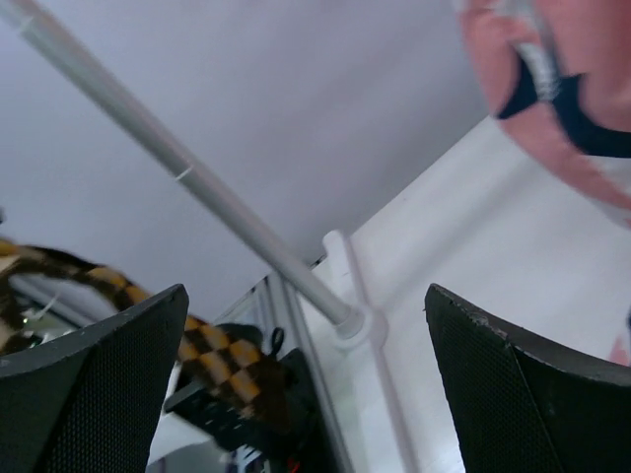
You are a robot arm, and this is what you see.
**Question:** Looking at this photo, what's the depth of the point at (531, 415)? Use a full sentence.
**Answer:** Seen from the camera, the point at (531, 415) lies at a depth of 79 millimetres.

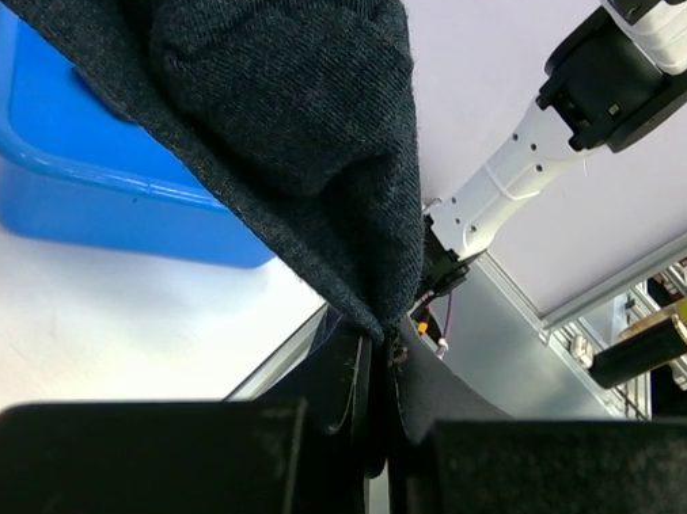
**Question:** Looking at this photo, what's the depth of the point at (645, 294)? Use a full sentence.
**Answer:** Seen from the camera, the point at (645, 294) lies at a depth of 1289 millimetres.

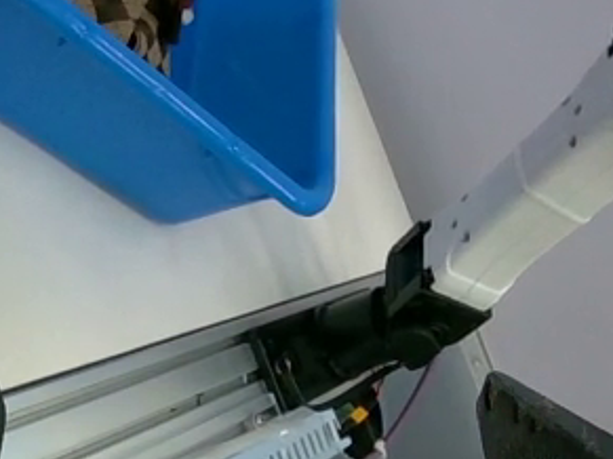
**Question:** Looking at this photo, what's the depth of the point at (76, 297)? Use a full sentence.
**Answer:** Seen from the camera, the point at (76, 297) lies at a depth of 506 millimetres.

